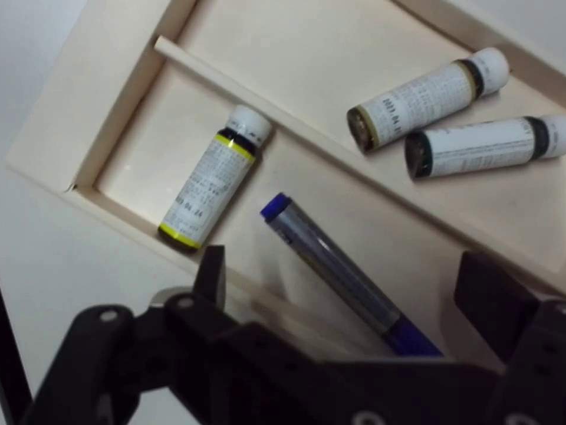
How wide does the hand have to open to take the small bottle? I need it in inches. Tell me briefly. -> In reality, the small bottle is 0.9 in wide.
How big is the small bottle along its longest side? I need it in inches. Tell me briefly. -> The real-world length of the small bottle comes to approximately 3.0 in.
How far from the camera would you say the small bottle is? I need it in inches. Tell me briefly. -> Relative to the camera, the small bottle sits at a depth of 8.3 in.
